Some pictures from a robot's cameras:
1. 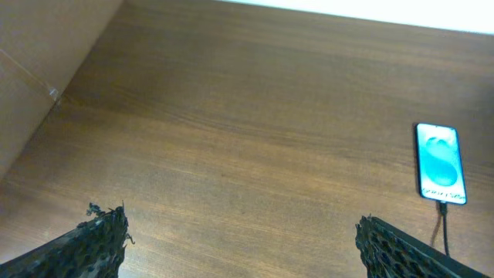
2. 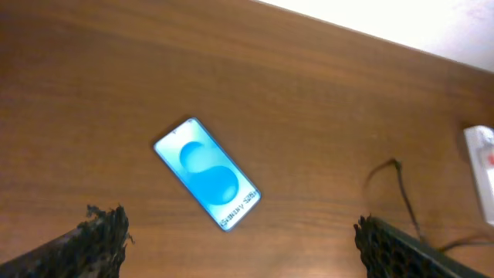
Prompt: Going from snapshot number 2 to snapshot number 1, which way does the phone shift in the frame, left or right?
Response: Right.

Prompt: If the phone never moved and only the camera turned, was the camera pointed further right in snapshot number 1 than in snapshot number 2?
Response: No.

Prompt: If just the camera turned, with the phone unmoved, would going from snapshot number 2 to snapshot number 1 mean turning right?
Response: No.

